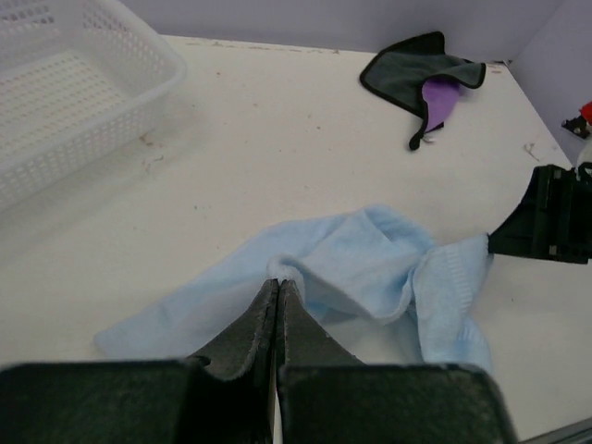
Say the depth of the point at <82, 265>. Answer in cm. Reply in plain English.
The point at <82, 265> has a depth from the camera of 40.0 cm.
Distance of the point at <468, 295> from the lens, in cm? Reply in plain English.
Relative to the camera, the point at <468, 295> sits at a depth of 42.0 cm.
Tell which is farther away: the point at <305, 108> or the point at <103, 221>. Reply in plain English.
Comparing the point at <305, 108> with the point at <103, 221>, the object at greater depth is the point at <305, 108>.
